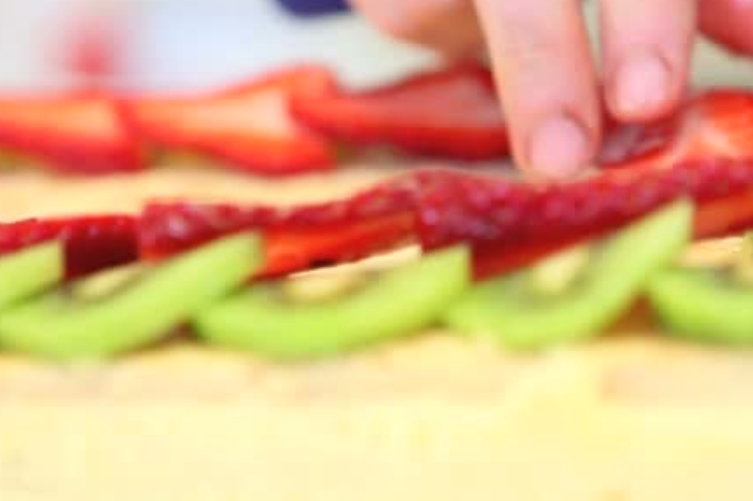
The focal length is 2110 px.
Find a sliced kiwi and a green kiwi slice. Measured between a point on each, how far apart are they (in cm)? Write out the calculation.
Sliced kiwi: at (128, 304), depth ≈ 33.6 cm
Green kiwi slice: at (338, 309), depth ≈ 33.3 cm
Offset across the image ≈ 3.4 cm
Depth offset = 33.6 − 33.3 = 0.3 cm
Total distance = √(offset across the image² + depth offset²) = √(3.4² + 0.3²) = 3.4 cm
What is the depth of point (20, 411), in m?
0.336
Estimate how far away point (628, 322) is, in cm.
33.7
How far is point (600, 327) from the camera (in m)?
0.331
